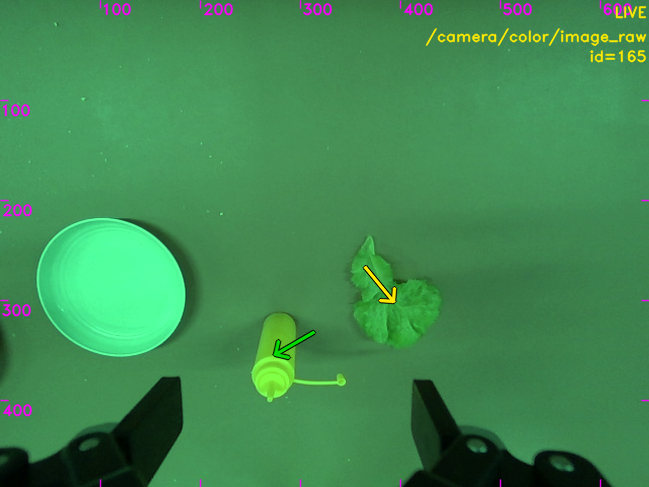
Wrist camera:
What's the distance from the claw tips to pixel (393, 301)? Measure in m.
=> 0.40 m from the fingertips.
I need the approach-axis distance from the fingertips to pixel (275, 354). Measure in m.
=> Roughly 0.28 m ahead of the tips.
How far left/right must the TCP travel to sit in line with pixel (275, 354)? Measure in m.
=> Roughly 0.05 m left.
